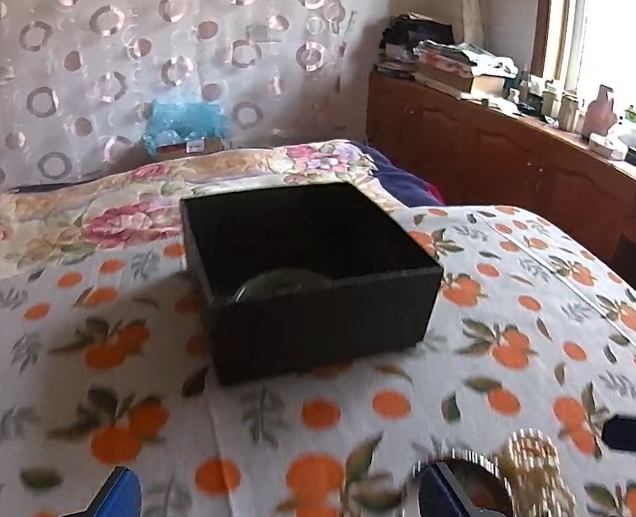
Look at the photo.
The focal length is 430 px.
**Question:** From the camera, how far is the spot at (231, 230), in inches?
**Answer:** 11.9 in.

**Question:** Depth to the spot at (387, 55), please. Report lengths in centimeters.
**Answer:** 209.3 cm.

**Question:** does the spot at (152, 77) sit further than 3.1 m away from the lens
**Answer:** No.

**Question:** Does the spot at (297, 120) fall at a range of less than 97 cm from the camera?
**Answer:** No.

